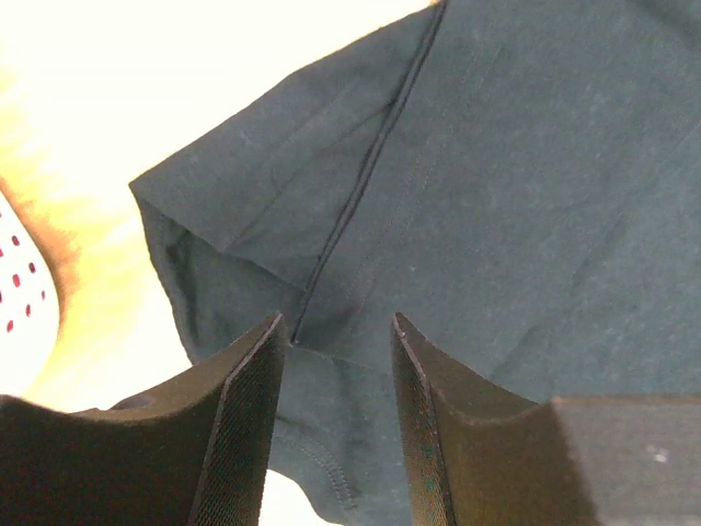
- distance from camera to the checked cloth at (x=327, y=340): Not found
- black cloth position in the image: (x=526, y=164)
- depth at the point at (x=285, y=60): 0.15 meters
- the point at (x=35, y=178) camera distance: 0.16 meters
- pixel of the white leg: Not in this picture
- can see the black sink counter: Nope
